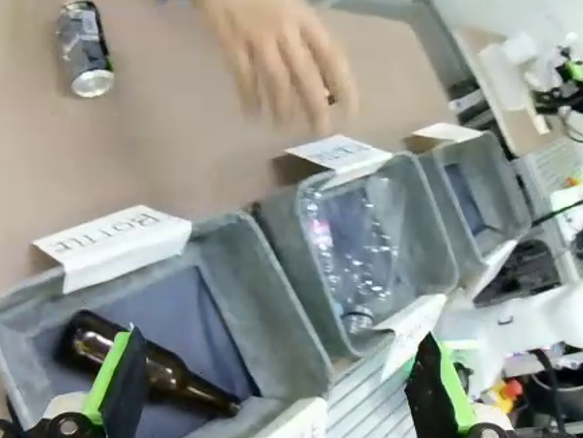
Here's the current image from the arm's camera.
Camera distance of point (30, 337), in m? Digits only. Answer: 0.402
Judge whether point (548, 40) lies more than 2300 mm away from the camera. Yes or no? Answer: Yes.
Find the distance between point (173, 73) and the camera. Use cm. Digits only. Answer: 62.1
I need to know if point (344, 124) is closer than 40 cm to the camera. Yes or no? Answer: No.
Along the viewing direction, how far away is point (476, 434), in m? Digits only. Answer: 0.094
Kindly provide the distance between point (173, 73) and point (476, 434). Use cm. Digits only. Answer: 61.3
